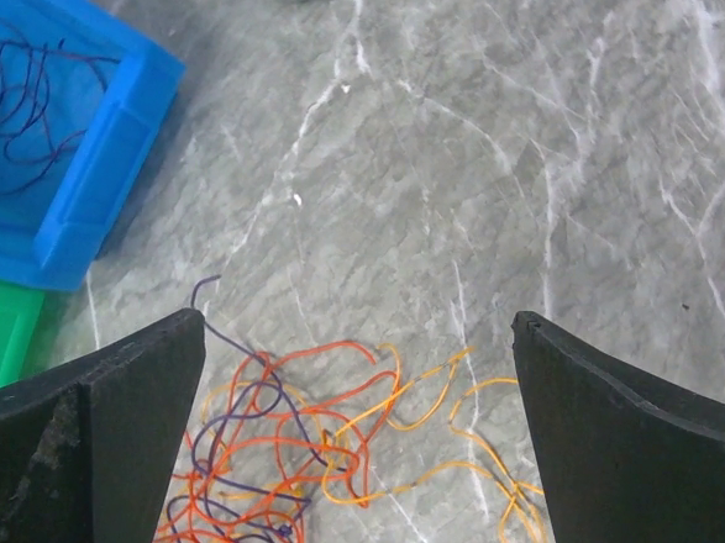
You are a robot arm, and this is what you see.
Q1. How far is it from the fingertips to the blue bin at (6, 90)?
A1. 0.38m

